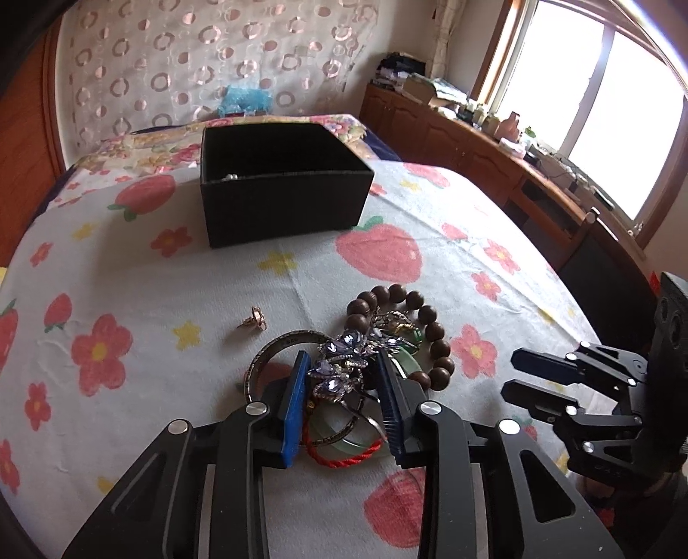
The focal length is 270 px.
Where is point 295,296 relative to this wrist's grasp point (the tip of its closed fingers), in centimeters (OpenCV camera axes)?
(-3.1, -3.2, 3.9)

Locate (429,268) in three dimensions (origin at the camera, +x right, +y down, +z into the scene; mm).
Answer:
(74, -20, 218)

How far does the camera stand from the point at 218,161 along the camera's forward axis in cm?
22.2

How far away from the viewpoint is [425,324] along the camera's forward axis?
0.565ft

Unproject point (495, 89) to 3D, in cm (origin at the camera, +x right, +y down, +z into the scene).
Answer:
(110.5, -147.8, 124.8)

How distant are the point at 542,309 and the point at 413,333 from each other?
0.613 ft

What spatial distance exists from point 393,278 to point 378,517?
0.535 ft

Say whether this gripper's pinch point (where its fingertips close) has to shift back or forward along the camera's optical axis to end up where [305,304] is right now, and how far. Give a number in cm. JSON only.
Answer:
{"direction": "forward", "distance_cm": 3.7}

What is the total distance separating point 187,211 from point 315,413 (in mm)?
198

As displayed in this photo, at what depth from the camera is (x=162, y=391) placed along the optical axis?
0.361 ft

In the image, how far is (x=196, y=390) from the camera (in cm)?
11.7

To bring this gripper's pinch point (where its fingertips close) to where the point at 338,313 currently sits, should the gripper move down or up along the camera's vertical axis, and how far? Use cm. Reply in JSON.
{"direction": "up", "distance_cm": 2.2}

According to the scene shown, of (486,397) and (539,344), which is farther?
(539,344)

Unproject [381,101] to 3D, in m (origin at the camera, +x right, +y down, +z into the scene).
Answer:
(0.292, -1.482, 1.645)

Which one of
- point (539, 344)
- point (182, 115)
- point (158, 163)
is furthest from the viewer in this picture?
point (182, 115)

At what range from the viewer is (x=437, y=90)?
3.920 ft

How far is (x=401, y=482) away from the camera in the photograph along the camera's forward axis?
0.110m

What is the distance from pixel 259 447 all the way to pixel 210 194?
145mm

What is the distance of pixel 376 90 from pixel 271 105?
835 mm

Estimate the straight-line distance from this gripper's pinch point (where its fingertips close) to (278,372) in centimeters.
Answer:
3.6

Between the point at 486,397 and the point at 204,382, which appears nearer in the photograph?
the point at 204,382

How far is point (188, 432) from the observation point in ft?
0.198

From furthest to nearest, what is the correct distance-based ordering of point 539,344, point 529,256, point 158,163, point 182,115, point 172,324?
point 182,115 → point 158,163 → point 529,256 → point 539,344 → point 172,324

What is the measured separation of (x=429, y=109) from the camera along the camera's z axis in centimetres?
131.0

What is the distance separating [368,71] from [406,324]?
2.310m

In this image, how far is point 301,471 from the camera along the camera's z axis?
0.106 metres

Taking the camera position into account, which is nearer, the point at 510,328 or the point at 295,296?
the point at 295,296
